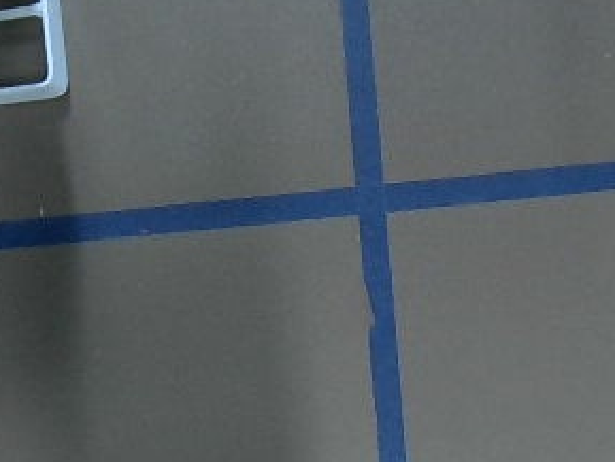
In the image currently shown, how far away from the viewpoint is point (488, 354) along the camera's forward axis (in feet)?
1.101

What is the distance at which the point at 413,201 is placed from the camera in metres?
0.343

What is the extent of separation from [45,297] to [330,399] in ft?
0.353

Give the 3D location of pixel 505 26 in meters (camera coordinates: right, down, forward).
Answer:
(0.069, -0.070, 0.344)

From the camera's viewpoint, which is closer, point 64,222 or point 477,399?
point 477,399

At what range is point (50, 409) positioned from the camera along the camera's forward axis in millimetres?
355

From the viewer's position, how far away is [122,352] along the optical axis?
1.159 feet

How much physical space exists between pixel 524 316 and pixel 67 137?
0.173 meters

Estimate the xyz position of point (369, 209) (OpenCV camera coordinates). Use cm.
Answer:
(2.2, -0.7, 34.5)

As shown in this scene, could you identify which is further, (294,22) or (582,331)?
(294,22)

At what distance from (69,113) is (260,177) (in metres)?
0.072

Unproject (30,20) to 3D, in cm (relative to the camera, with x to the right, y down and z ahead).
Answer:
(-9.6, -7.3, 36.2)

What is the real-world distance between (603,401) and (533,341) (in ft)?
0.104

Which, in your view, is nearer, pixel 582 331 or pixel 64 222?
pixel 582 331

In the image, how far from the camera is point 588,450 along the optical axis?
1.077 feet

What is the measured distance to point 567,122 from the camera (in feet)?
1.109

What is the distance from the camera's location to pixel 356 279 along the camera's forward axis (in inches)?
13.54

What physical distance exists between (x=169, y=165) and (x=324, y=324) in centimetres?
7.8

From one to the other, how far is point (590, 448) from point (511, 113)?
0.119 m

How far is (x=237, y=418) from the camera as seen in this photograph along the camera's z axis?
346mm

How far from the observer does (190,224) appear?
353mm
